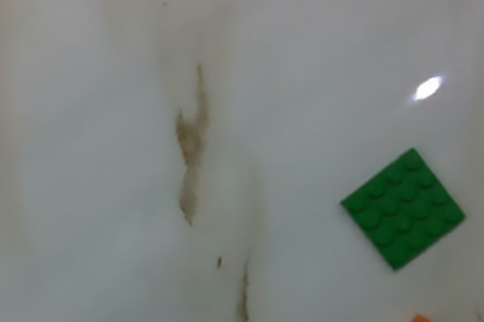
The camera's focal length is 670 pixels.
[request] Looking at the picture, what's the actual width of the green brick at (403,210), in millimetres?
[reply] Approximately 32 millimetres
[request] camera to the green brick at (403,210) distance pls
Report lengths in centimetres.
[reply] Approximately 24 centimetres
